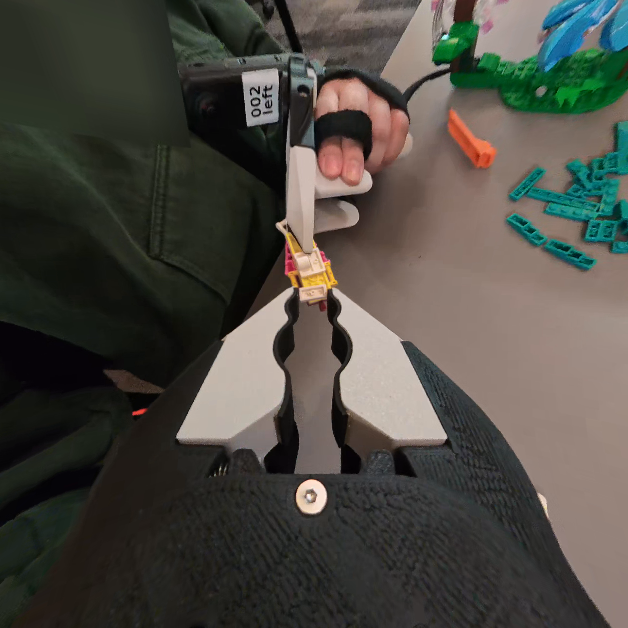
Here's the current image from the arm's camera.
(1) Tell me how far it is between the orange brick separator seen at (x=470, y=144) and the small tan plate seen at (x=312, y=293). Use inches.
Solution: 8.9 inches
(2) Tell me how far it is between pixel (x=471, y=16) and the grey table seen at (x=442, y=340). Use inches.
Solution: 11.4 inches
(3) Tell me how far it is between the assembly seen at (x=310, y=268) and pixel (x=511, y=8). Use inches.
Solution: 15.1 inches
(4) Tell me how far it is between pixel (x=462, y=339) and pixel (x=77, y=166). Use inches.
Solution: 12.1 inches
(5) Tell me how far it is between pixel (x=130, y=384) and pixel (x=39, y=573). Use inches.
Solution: 18.4 inches
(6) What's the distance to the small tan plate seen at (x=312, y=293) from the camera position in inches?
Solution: 6.1 inches
